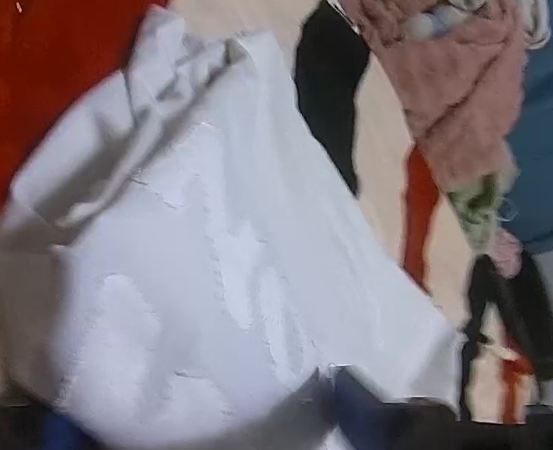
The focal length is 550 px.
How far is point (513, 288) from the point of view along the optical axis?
1971 mm

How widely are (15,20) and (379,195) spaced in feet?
1.250

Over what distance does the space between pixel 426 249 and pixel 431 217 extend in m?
0.059

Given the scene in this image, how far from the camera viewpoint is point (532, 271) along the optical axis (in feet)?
6.531

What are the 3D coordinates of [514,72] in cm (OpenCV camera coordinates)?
(58.8, -37.3, 122.6)

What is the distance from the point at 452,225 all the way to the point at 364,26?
24.44 inches

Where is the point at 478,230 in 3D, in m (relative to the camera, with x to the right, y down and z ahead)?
(0.570, 0.012, 1.475)

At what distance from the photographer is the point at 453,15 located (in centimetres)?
114.2

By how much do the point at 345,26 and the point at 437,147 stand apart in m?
0.728

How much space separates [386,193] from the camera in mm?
527

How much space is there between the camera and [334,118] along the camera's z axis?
1.553 feet

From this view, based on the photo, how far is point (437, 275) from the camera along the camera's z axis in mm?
628

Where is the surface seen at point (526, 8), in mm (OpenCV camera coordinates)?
(644, -549, 1221)

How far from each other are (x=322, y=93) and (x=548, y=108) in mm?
1612

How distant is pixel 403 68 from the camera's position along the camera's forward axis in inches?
43.49

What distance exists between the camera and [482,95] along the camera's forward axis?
1194 millimetres

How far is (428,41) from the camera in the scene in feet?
3.689
